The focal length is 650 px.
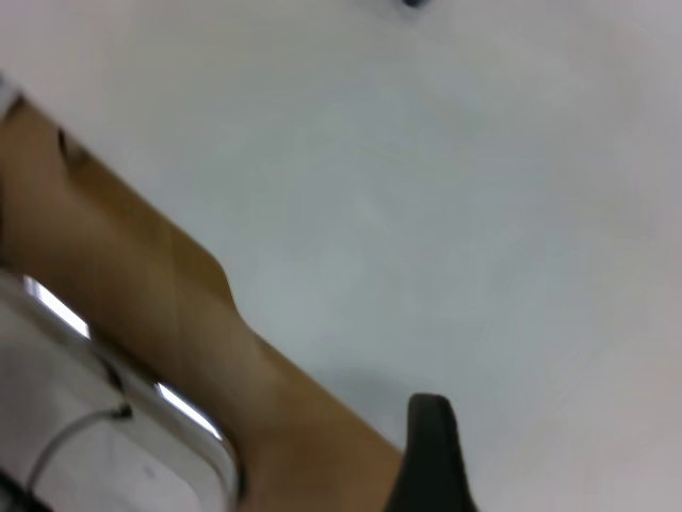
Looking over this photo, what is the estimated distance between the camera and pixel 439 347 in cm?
52.0

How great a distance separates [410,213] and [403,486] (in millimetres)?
448

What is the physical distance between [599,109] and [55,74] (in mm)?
450

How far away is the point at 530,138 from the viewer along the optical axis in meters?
0.553

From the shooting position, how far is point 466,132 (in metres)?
0.547

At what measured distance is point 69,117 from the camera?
513 millimetres

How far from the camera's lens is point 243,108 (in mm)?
527

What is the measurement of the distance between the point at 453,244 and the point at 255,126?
0.188m

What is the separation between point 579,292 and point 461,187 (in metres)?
0.130

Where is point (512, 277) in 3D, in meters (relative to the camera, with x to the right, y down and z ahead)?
(0.145, 0.013, 0.534)

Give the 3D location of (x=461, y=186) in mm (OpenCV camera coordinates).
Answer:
(106, -63, 540)

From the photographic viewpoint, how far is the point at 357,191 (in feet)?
1.738

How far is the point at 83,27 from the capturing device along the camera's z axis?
52.2 cm

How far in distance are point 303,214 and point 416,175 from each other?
0.100m

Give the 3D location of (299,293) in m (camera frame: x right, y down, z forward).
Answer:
(-0.028, 0.026, 0.513)

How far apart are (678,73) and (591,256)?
0.187 meters

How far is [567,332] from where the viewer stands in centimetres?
53.3

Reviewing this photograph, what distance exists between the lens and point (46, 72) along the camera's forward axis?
1.690ft
